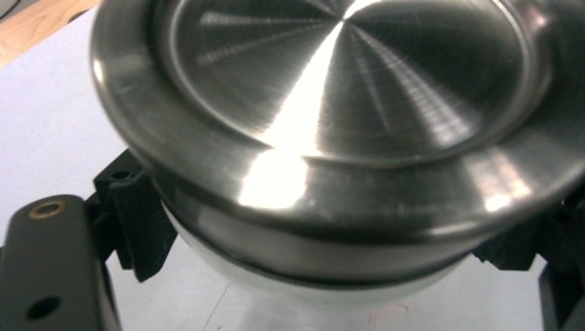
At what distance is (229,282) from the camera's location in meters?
0.19

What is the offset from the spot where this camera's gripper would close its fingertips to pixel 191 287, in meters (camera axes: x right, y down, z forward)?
(-0.070, 0.083, 0.084)

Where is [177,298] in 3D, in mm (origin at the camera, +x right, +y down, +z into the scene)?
(-73, 84, 188)

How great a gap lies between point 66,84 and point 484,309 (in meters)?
0.39

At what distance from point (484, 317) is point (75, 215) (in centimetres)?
22.7

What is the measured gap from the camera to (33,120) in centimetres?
25.6

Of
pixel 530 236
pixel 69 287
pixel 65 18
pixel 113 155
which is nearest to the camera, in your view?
pixel 69 287

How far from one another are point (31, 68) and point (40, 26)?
0.11 meters

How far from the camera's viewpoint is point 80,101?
0.882 ft

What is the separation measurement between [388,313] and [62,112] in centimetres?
30.8

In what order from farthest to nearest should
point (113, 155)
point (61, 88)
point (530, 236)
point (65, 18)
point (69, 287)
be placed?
point (65, 18), point (61, 88), point (113, 155), point (530, 236), point (69, 287)

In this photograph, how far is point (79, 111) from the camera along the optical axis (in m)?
0.26

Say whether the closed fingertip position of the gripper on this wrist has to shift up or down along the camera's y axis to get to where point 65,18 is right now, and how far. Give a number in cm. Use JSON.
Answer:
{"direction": "up", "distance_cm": 17.5}

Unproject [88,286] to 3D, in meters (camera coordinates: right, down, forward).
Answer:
(-0.036, 0.021, 0.052)

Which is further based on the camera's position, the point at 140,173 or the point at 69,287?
the point at 140,173

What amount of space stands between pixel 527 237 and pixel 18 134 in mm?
340

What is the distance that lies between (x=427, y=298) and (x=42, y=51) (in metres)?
0.41

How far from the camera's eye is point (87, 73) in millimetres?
287

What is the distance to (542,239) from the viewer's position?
7.3cm

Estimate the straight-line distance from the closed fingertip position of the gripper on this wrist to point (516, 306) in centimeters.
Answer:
19.1

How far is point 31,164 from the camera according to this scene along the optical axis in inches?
9.21

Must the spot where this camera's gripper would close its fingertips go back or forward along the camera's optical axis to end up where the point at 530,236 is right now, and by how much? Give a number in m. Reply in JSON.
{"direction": "back", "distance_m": 0.032}

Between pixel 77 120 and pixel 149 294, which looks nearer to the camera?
pixel 149 294

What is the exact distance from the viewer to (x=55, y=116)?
259 mm

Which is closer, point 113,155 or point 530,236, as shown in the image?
point 530,236

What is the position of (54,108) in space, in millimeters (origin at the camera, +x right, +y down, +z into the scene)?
(-212, -51, 264)

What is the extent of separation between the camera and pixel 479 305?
19.3cm
